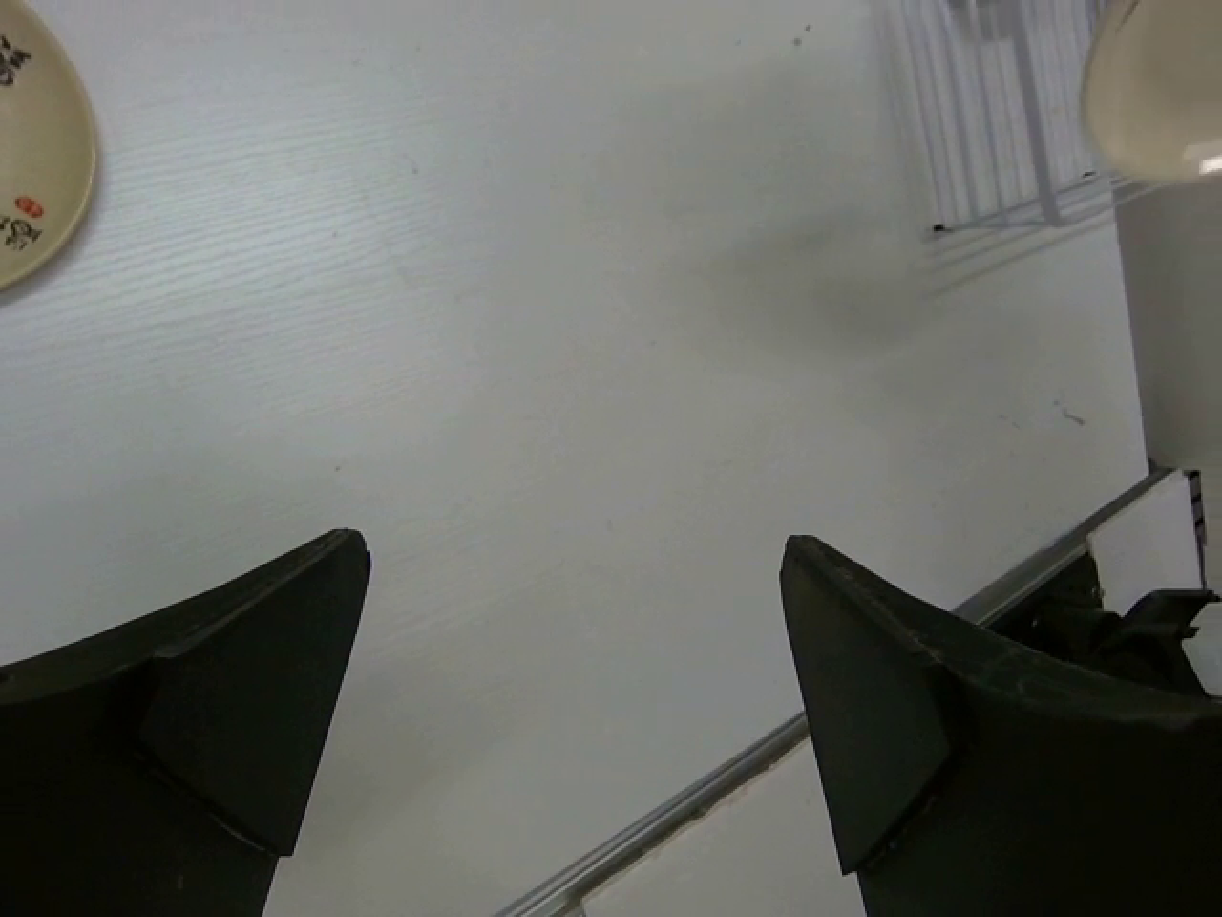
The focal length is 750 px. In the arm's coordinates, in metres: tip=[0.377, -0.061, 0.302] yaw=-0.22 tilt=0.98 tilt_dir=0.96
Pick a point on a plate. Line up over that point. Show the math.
Plate: at (48, 161)
Where the gripper would land: (321, 490)
Offset right in the picture ≈ -0.119 m
Offset up in the picture ≈ 0.150 m
Picture right, in the arm's axes = (cos(yaw), sin(yaw)) = (cos(-0.22), sin(-0.22)) = (0.976, -0.218)
Picture up, in the arm's axes = (-sin(yaw), cos(yaw)) = (0.218, 0.976)
Move = offset right × picture right + offset up × picture up = -0.119 × (0.976, -0.218) + 0.150 × (0.218, 0.976) = (-0.083, 0.172) m
Goal = tip + move = (0.377, -0.061) + (-0.083, 0.172) = (0.294, 0.111) m
Length of the move = √((-0.083)² + 0.172²) = 0.191 m
Lined up before the move (within 0.02 m)? 0.191 ≥ 0.02, so no
